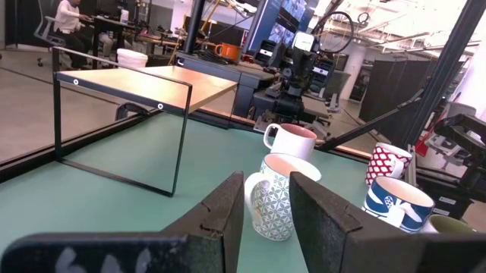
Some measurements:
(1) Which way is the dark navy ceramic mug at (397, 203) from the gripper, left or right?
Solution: Right
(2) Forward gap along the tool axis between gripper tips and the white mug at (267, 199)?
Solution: Approximately 18.6 cm
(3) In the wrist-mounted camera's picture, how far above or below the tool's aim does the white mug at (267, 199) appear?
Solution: Down: 13.4 cm
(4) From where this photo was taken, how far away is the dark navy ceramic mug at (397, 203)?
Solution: Approximately 33.6 cm
